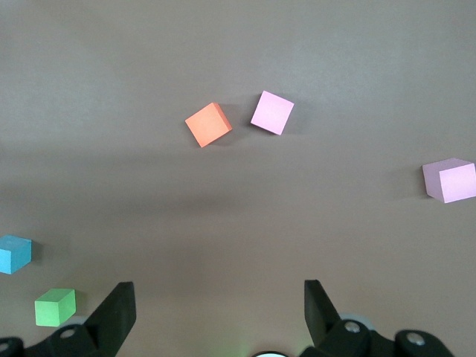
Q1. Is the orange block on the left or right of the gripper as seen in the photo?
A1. Left.

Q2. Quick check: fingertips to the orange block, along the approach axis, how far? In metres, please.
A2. Approx. 0.380 m.

